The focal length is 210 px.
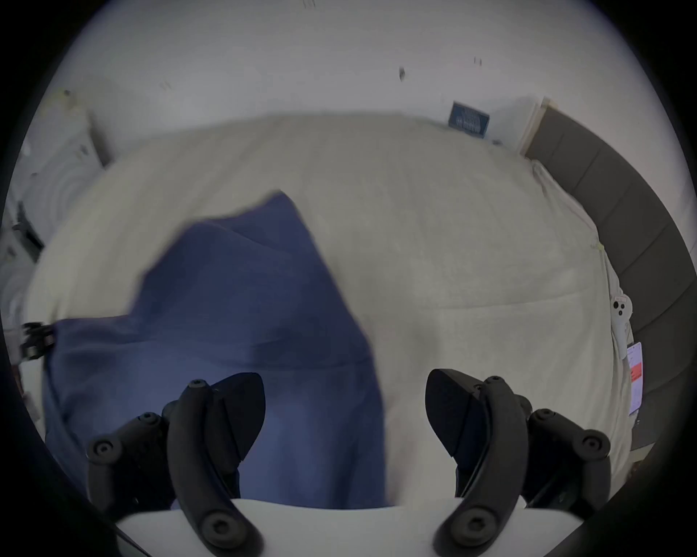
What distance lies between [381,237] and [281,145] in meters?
0.252

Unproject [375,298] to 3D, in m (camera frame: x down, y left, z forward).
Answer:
(0.015, -0.021, 0.162)

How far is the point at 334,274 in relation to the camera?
169 millimetres

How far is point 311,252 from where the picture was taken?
174 mm

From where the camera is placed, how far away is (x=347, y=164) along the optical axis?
10.25 inches

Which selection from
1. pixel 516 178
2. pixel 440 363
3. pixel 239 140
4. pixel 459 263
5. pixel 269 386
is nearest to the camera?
pixel 269 386

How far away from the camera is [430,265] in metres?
0.183

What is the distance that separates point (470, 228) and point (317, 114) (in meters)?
0.450

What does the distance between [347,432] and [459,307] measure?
0.435 feet

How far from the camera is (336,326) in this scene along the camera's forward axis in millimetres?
143

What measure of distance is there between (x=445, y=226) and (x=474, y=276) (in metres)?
0.067

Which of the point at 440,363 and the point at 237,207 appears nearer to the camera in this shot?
the point at 440,363

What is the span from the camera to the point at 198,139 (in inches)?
12.51

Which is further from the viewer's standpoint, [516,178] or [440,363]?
[516,178]

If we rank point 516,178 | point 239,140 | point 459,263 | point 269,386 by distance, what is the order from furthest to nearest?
point 516,178 > point 239,140 > point 459,263 > point 269,386

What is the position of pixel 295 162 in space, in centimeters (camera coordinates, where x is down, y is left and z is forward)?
(-16.5, 7.6, 25.6)

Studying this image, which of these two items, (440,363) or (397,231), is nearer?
(440,363)

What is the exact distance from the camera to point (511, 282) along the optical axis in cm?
18.2

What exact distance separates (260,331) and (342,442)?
0.093 meters

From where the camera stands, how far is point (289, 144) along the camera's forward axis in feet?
0.946

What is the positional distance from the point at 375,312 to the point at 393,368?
44mm

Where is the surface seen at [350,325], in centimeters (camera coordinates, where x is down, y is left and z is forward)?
(3.4, -0.1, 14.8)

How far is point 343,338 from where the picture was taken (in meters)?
0.140
